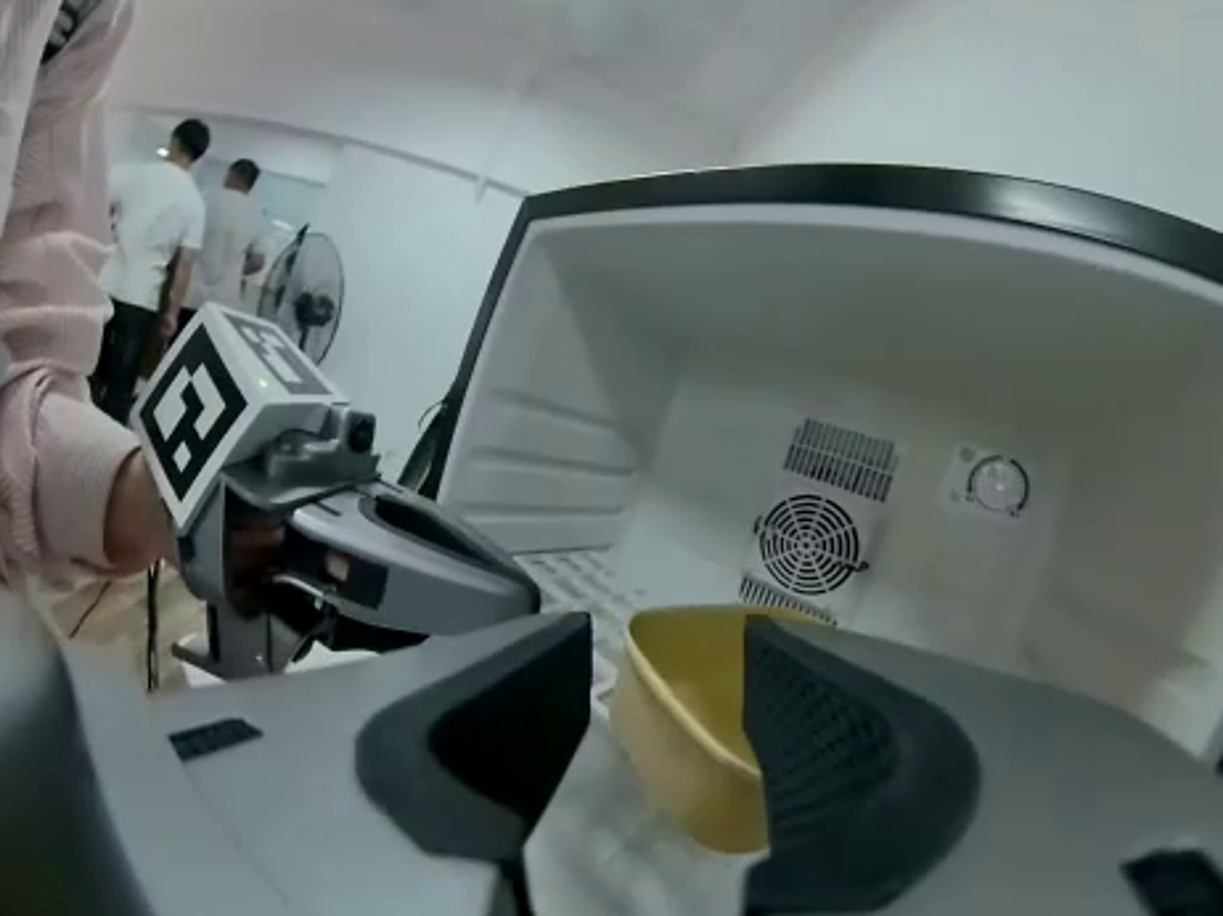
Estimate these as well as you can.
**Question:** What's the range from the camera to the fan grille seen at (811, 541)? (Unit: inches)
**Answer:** Maybe 12 inches.

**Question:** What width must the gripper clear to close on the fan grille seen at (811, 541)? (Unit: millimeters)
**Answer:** Just about 83 millimeters.

